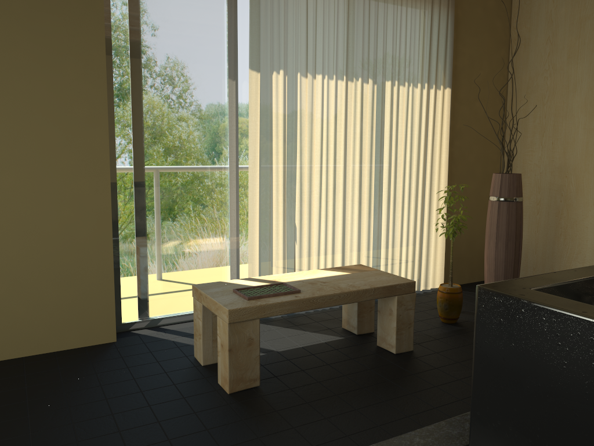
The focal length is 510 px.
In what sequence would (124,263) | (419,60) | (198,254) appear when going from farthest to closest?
(419,60) > (198,254) > (124,263)

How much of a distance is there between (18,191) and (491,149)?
3588 millimetres

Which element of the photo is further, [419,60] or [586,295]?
[419,60]

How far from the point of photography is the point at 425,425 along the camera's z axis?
6.87ft

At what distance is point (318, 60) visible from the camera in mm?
3454

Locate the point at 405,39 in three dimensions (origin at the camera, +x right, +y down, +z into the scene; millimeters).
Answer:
(800, -1288, 3781)

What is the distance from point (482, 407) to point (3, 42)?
2.70 metres

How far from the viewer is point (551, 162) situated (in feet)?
13.5

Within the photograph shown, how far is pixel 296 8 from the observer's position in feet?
10.9

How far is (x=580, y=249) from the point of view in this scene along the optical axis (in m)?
3.93

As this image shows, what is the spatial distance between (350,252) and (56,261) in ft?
6.37

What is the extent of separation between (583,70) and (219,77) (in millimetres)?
2695

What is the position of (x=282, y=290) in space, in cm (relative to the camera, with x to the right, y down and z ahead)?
(-8, 38, 264)

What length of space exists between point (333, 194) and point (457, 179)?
125 cm

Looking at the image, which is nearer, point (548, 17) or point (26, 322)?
point (26, 322)

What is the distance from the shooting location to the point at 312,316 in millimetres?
3503

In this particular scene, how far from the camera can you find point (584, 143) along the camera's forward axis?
3866 millimetres

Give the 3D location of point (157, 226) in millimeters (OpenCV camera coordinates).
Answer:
(-880, 69, 3243)

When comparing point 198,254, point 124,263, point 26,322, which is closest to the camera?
point 26,322

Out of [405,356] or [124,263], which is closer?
[405,356]

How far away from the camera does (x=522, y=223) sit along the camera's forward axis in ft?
11.5

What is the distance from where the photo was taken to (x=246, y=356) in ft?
7.83

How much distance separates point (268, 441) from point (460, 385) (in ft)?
3.35
